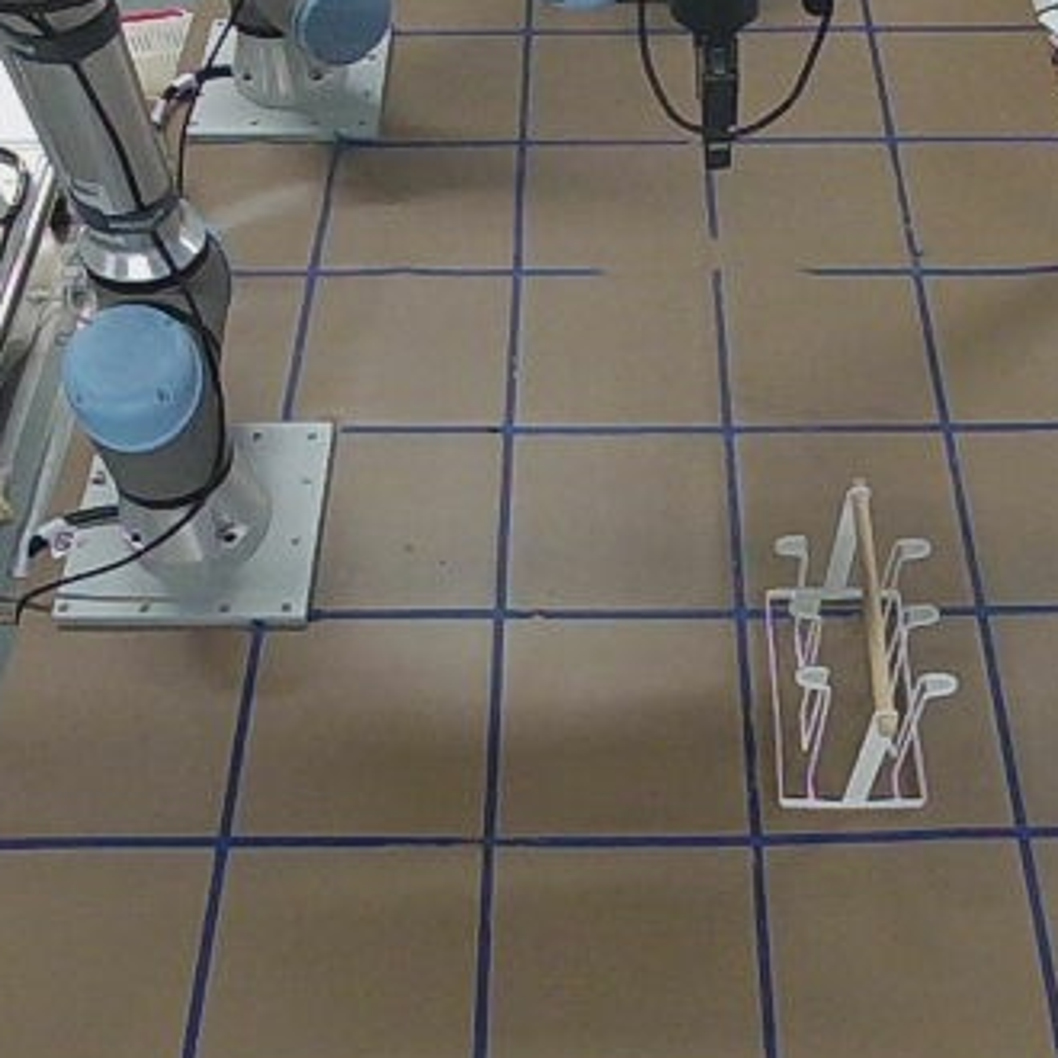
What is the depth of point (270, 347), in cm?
136.4
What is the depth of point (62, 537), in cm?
121.8
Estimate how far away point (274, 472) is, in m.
1.244
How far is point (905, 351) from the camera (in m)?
1.353
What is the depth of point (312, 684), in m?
1.146
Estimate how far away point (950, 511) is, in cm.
124.0
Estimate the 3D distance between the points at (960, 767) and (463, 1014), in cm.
49.9
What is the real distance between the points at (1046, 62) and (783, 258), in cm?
55.9
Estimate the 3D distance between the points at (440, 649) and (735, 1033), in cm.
45.8
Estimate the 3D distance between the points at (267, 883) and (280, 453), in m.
0.479
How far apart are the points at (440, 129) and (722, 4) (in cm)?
76.5
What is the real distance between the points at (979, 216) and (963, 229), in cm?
3.2
